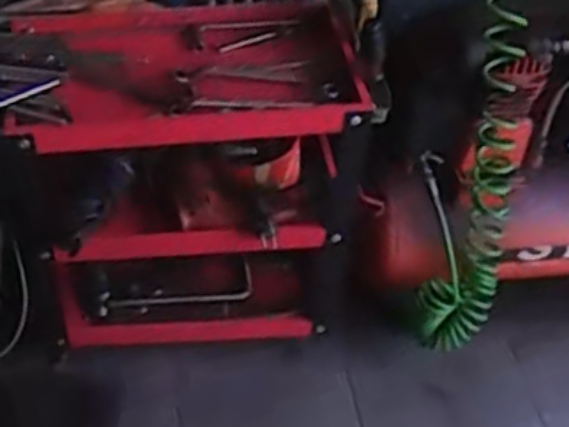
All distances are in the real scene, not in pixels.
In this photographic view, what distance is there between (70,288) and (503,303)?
2.428 ft

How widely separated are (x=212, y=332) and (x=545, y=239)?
555mm

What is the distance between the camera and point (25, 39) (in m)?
1.256

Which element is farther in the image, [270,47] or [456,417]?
[456,417]

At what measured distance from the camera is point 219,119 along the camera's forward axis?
1.158m

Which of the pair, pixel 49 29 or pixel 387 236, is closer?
pixel 49 29

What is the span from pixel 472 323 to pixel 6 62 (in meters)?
0.828

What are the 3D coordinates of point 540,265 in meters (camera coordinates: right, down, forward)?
(0.418, 0.083, 1.508)

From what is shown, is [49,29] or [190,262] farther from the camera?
[190,262]

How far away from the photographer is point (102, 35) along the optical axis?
131.0 centimetres

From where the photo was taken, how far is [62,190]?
121.1cm

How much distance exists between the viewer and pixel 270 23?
132.7 cm

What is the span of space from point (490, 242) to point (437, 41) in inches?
13.21

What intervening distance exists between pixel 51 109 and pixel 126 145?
0.115 m

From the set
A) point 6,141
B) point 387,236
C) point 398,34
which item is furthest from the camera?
point 387,236

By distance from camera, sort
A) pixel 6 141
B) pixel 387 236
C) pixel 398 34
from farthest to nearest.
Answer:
1. pixel 387 236
2. pixel 398 34
3. pixel 6 141

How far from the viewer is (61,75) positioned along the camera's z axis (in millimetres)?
1165

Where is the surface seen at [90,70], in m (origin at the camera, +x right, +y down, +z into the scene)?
(-0.282, -0.209, 1.234)

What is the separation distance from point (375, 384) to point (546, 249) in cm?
35.1

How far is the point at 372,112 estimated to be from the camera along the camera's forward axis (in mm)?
1164

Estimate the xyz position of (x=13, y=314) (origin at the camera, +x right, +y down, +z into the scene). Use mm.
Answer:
(-376, 142, 1187)

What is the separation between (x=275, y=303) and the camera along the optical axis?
150.2 centimetres

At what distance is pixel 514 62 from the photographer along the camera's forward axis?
49.58 inches
